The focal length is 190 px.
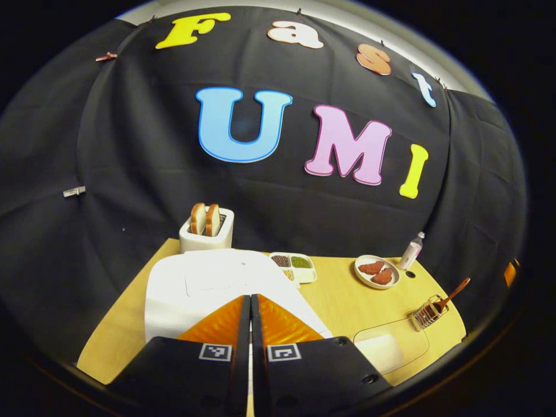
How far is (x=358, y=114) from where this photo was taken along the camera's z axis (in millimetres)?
593

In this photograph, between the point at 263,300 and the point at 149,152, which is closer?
the point at 263,300

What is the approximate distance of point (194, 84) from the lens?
46.7 centimetres

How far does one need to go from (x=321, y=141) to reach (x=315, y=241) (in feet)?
1.501

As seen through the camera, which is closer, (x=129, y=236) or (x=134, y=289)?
(x=134, y=289)

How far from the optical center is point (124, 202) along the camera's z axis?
0.548 meters

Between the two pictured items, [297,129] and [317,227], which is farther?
[317,227]

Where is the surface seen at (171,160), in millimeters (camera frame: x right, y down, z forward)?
(-370, -200, 556)

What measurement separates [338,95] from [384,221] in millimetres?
655

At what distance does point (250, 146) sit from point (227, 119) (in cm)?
13.6

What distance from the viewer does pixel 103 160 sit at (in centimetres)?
45.3

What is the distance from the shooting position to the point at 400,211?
788 millimetres

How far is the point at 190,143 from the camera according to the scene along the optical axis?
0.552 meters

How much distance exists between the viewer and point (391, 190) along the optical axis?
28.97 inches

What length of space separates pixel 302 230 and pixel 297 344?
26.87 inches

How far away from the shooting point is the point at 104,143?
0.432 meters

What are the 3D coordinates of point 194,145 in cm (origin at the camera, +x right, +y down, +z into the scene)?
(-27.7, -25.1, 55.8)
